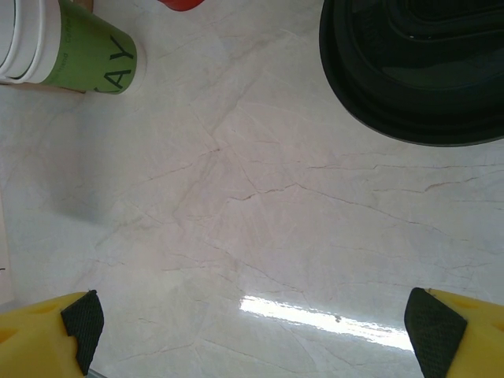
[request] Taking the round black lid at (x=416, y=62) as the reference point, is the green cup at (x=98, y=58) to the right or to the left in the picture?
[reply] left
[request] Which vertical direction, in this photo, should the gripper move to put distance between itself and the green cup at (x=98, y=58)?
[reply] down
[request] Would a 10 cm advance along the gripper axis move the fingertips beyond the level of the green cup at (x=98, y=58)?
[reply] no
